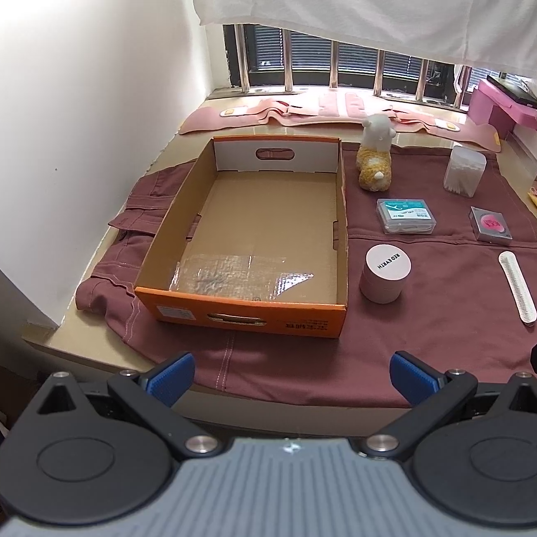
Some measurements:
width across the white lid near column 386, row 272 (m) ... 0.055
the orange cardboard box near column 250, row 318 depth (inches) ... 12.3
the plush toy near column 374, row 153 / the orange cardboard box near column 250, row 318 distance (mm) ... 351
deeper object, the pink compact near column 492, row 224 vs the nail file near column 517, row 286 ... pink compact
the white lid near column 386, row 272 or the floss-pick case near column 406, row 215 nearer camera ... white lid
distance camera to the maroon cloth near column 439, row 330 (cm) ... 34.3
